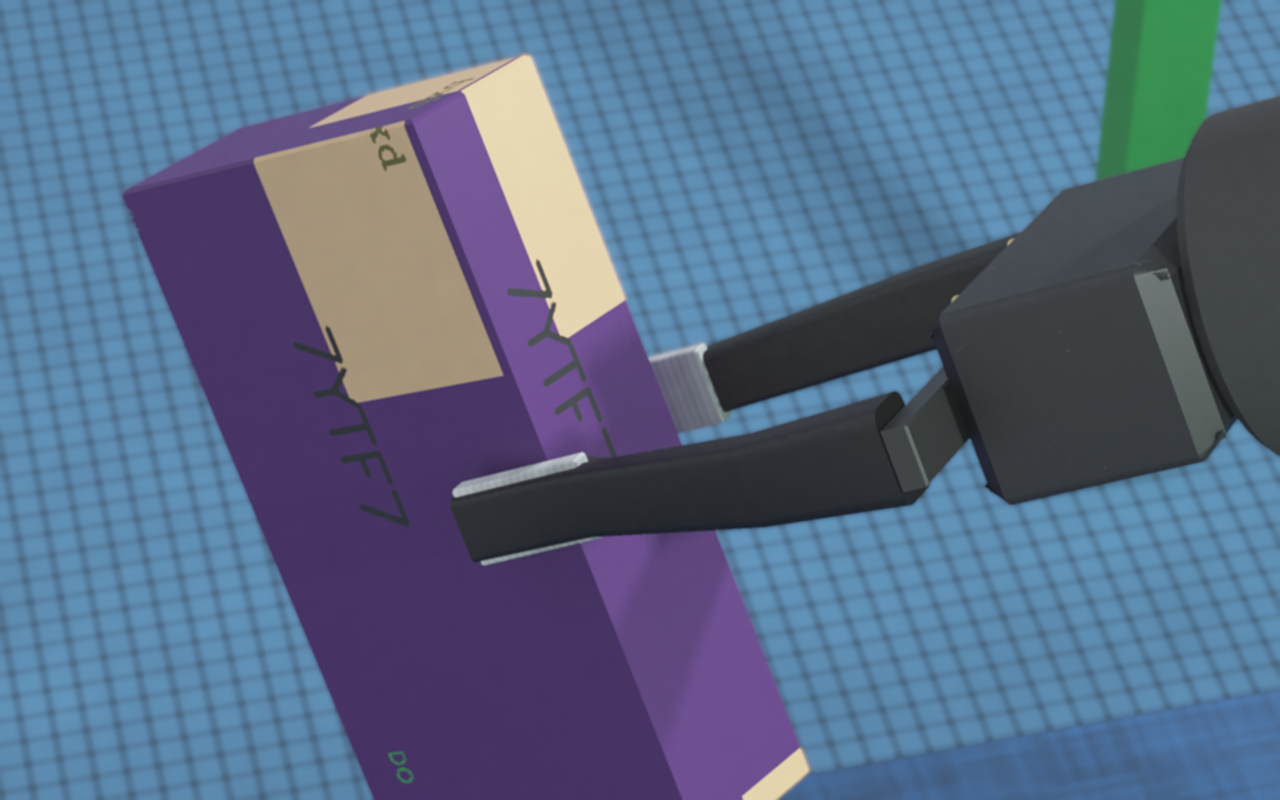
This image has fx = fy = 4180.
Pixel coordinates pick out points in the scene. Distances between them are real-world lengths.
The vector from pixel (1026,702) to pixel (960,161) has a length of 0.45 m.
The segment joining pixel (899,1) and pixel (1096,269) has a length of 1.92 m.
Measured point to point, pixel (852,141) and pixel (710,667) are 1.72 m apart.
